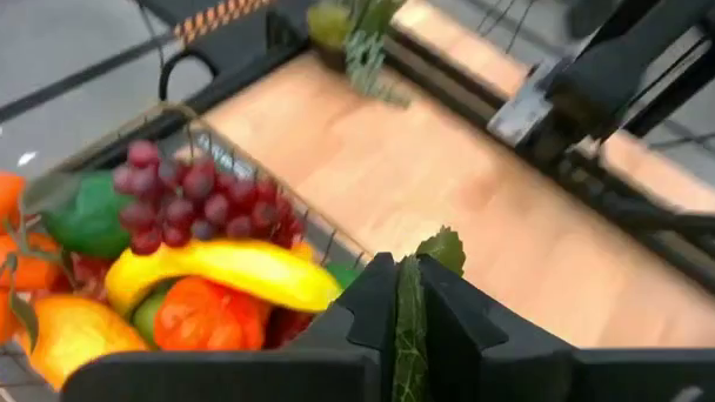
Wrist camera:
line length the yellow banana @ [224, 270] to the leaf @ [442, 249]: 18.8 cm.
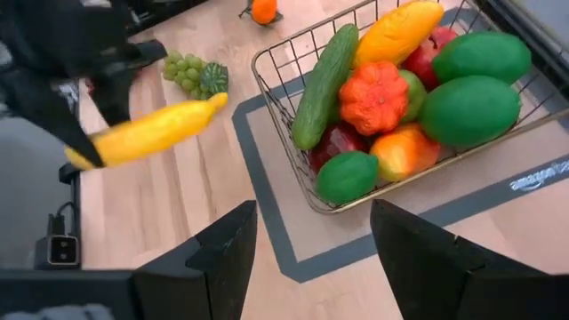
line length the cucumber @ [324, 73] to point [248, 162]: 17.9 cm.
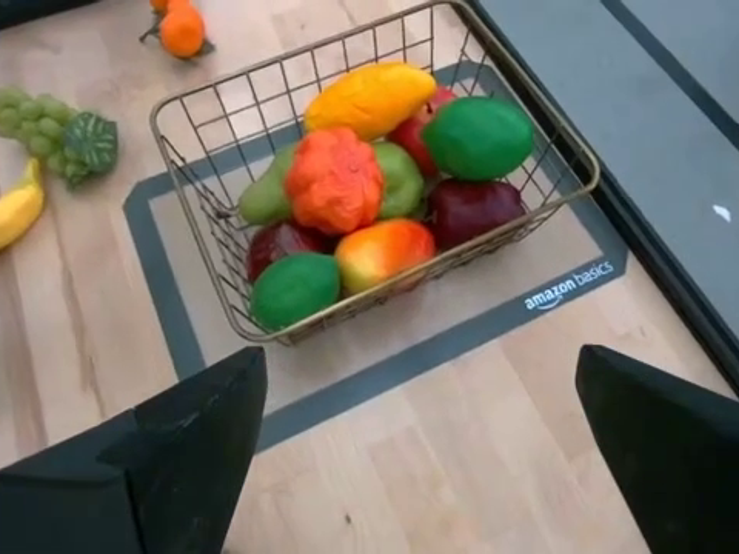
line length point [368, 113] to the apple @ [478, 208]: 11.9 cm.
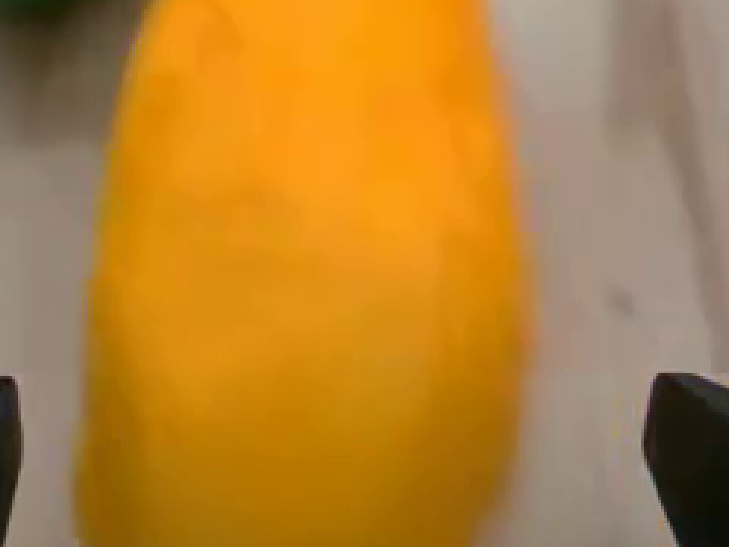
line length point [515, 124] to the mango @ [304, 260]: 7.9 cm.
